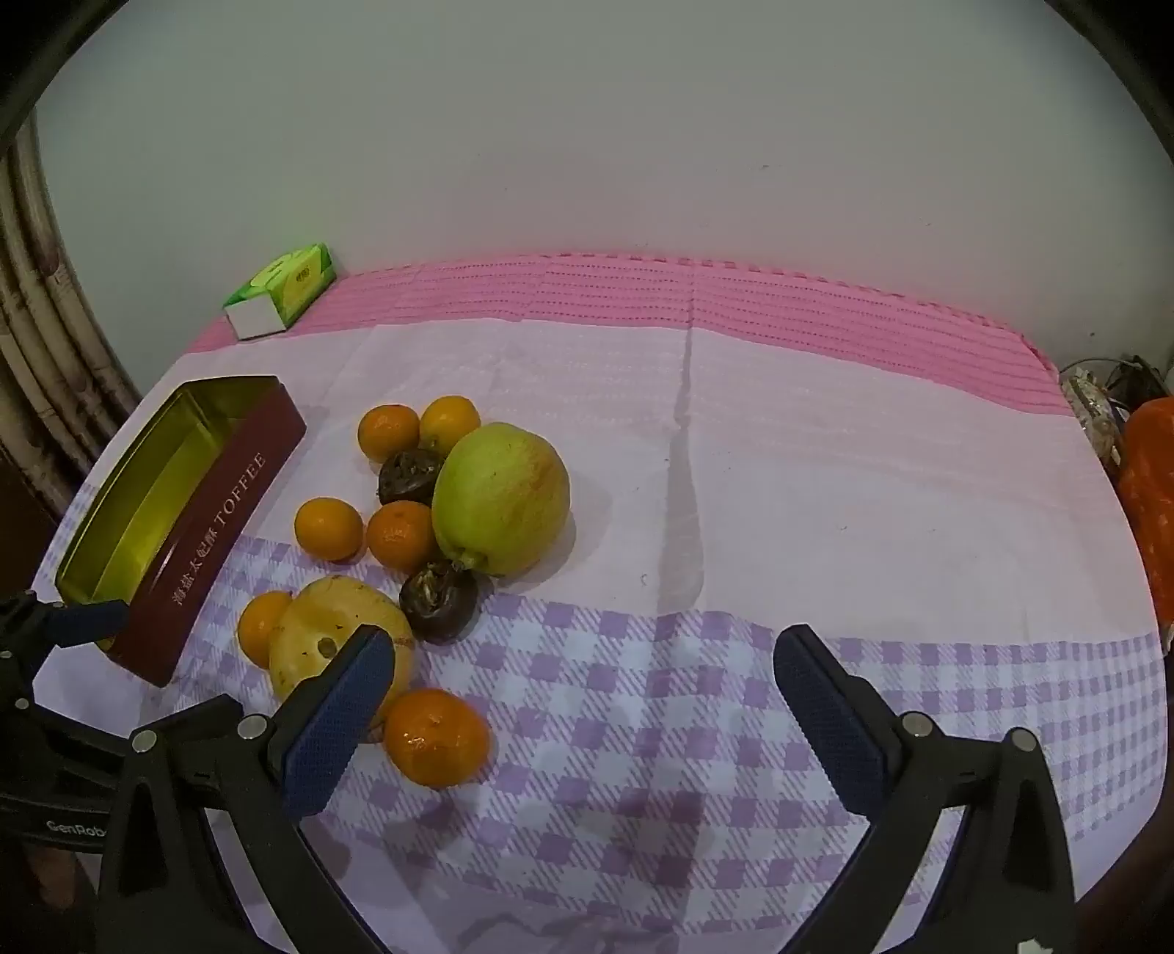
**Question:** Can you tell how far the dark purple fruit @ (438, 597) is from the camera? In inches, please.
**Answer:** ~7.5 inches

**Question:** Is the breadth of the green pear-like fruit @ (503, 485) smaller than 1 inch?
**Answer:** no

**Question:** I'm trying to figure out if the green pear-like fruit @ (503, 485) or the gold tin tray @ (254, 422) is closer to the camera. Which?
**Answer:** the green pear-like fruit

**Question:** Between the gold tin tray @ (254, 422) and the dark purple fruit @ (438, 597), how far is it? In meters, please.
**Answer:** ~0.198 meters

